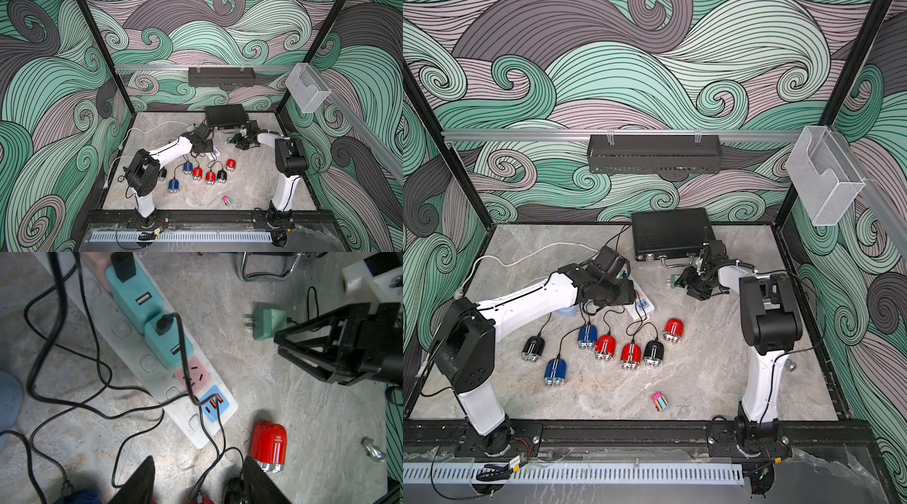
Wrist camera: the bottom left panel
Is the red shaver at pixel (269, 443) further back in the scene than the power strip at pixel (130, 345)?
yes
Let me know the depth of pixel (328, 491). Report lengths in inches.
It's 11.7 inches away.
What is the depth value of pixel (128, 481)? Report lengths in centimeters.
7.0 centimeters, roughly.
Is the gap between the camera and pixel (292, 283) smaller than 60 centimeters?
yes
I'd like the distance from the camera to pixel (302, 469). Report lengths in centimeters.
About 27.4 centimeters.
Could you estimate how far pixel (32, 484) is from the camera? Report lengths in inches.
Looks like 5.8 inches.
